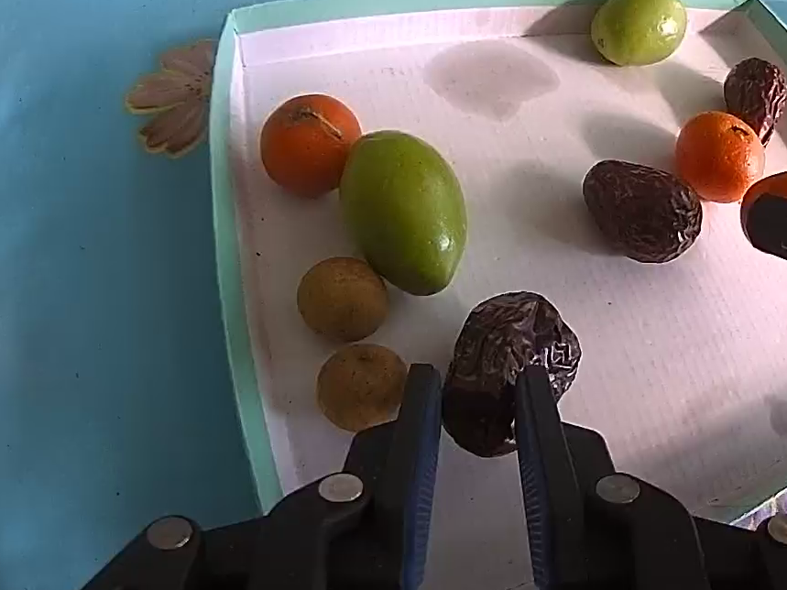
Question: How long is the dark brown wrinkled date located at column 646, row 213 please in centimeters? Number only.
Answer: 4.5

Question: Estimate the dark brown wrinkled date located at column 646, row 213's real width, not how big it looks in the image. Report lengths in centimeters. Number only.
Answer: 3.2

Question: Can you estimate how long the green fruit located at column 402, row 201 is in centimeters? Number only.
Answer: 5.2

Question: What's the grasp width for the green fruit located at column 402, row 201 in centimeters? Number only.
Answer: 3.5

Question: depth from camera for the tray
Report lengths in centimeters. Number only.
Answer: 18.4

